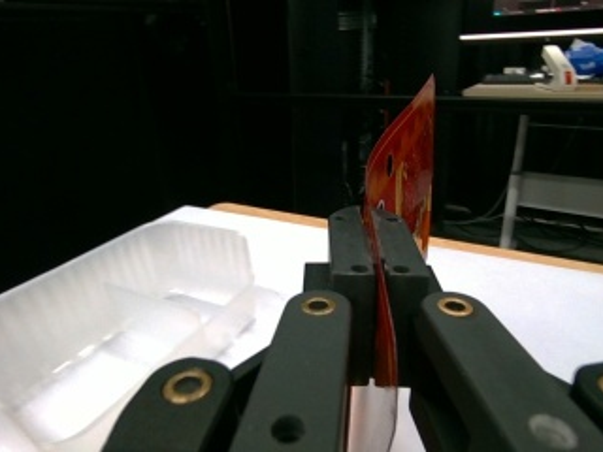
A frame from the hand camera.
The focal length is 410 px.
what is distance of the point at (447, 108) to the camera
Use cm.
106 cm

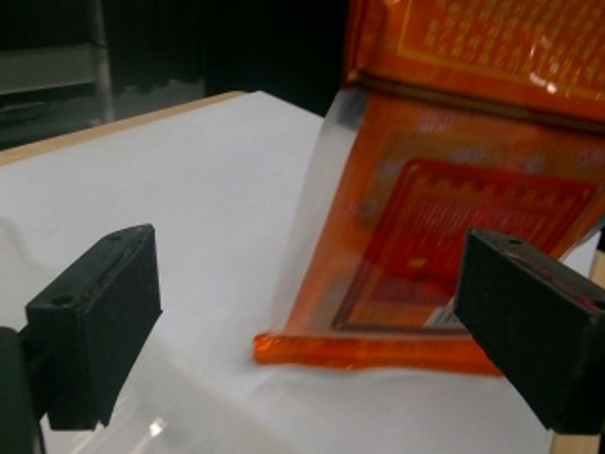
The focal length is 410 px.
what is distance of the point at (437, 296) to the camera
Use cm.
25 cm

